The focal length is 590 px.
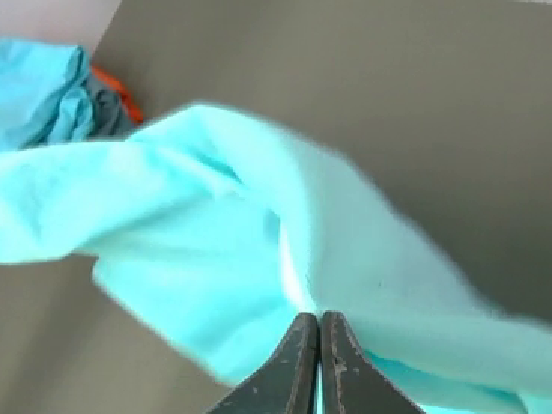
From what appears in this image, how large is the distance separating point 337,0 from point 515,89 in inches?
9.36

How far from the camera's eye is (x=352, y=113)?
57.6 centimetres

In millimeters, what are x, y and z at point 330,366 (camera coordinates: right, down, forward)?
(10, 29, 104)

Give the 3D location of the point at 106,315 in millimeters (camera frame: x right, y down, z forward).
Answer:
(-189, 122, 676)

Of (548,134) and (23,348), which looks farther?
(23,348)

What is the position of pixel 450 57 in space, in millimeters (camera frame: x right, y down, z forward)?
(160, -136, 535)

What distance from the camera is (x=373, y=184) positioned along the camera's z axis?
53.4 cm

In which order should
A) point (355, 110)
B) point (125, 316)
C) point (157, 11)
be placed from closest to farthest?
point (355, 110), point (125, 316), point (157, 11)

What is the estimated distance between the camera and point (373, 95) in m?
0.57

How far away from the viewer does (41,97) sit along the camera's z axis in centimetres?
70.0

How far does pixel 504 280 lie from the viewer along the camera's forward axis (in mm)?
437

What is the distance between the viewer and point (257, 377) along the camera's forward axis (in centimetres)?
9.8

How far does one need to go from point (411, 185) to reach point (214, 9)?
38.3cm

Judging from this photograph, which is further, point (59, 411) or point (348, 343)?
point (59, 411)

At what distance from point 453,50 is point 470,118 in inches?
2.93

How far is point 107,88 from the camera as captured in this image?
71.2 cm

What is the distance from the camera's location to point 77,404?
2.143ft

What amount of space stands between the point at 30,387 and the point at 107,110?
1.103 ft

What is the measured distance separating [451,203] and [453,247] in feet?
0.13

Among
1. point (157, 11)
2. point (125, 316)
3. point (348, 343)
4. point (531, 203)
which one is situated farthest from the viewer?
point (157, 11)

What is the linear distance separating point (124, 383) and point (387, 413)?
23.24 inches

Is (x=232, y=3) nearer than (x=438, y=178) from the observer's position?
No

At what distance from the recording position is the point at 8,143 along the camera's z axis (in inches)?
26.75
